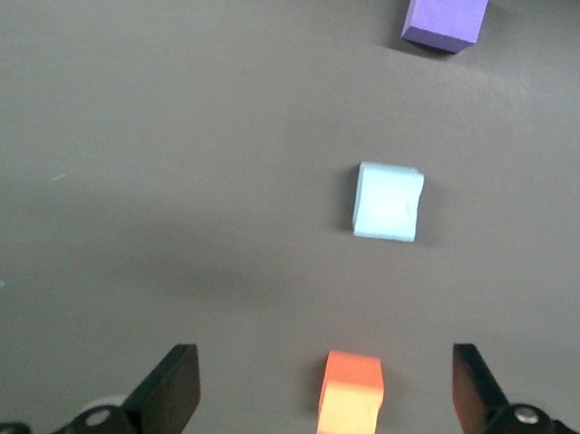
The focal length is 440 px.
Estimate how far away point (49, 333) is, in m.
0.487
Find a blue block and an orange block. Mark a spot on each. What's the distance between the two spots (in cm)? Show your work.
Blue block: at (389, 188), depth ≈ 39.8 cm
Orange block: at (351, 397), depth ≈ 43.9 cm
Offset in the image plane ≈ 21.4 cm
Depth offset = 43.9 − 39.8 = 4.1 cm
Distance = √(offset in the image plane² + depth offset²) = √(21.4² + 4.1²) = 21.8 cm
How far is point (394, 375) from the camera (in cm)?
50.1
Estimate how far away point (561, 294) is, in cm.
48.4
